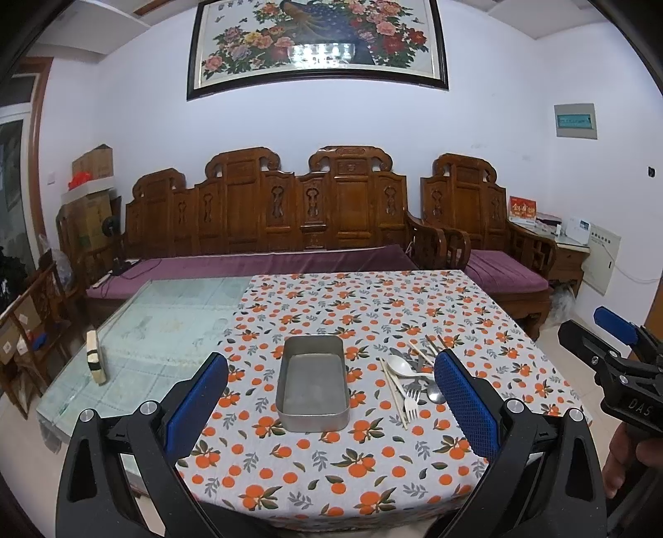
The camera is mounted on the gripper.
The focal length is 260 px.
Q: So how far away from us is pixel (269,147) in this picture?
A: 4.78 m
B: 2.63 m
C: 8.69 m
D: 1.45 m
A: D
Q: Distance of pixel (511,191) from the lens?
A: 1.48 m
B: 0.59 m
C: 0.37 m
D: 0.93 m
A: A
Q: Range to pixel (331,195)?
A: 0.33 m
B: 0.15 m
C: 1.52 m
D: 0.70 m
A: C
Q: What's the camera depth reading for pixel (231,167)?
A: 2.29 m
B: 1.46 m
A: B
Q: What's the camera's distance to pixel (335,196)?
A: 10.44 m
B: 5.49 m
C: 1.52 m
D: 2.89 m
A: C
Q: Give me the depth of pixel (488,173).
A: 1.45 m
B: 0.70 m
A: A
